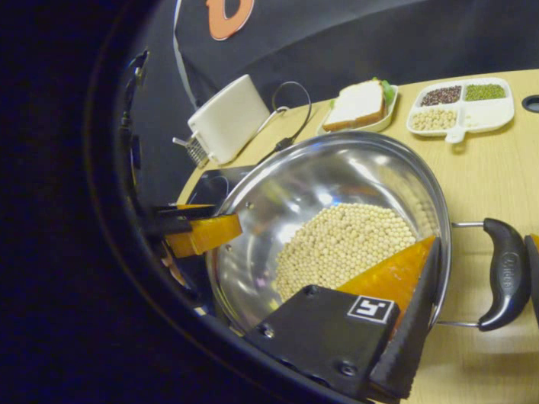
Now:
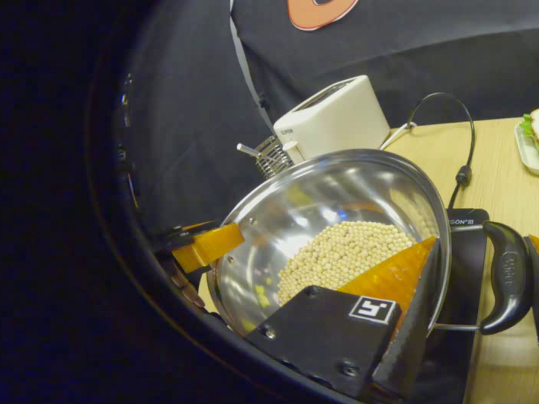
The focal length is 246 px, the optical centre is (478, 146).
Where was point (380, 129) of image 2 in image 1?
[258, 115]
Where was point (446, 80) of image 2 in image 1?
[312, 68]
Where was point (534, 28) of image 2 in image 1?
[373, 12]
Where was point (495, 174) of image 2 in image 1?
hidden
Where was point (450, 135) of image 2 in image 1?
[300, 115]
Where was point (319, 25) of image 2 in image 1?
[227, 35]
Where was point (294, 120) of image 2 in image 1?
[196, 115]
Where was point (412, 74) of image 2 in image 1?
[288, 66]
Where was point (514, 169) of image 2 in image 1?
hidden
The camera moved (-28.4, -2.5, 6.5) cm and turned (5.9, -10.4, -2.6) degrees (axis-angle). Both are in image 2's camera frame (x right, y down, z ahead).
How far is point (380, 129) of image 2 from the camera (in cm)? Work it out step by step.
Match in image 1: (258, 115)
Lens distortion: too large to triangulate
Estimated depth ≈ 50.0 cm
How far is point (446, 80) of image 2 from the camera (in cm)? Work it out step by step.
Match in image 1: (312, 68)
Lens distortion: too large to triangulate
Estimated depth ≈ 60.7 cm
